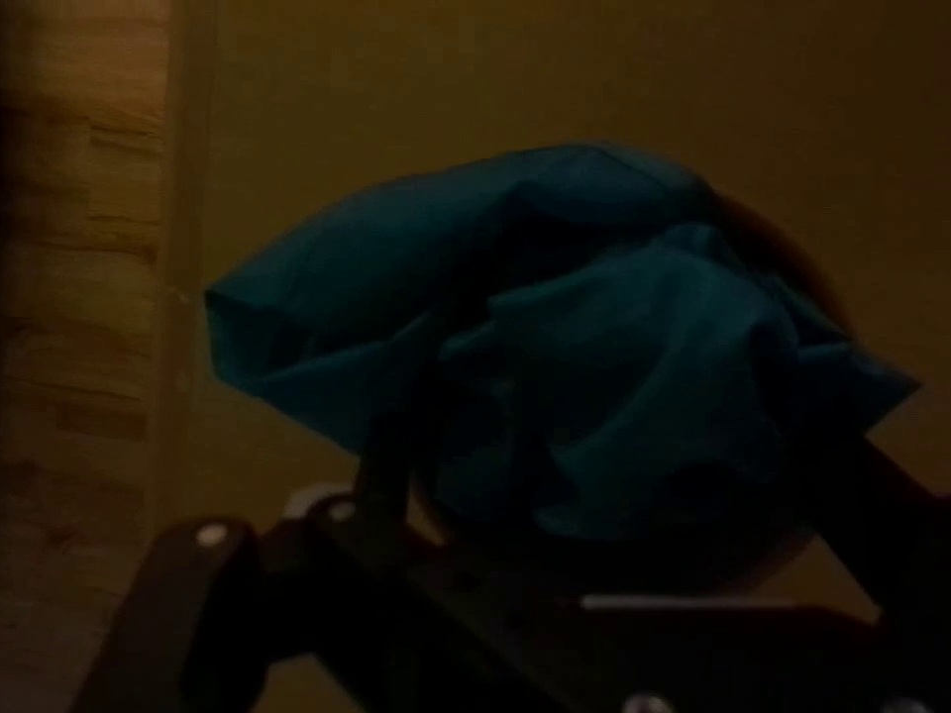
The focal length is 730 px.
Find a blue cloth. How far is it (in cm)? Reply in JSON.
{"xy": [535, 273], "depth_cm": 14.2}
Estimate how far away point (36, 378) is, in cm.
117.7
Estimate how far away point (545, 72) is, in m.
0.268
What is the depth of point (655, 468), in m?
0.129
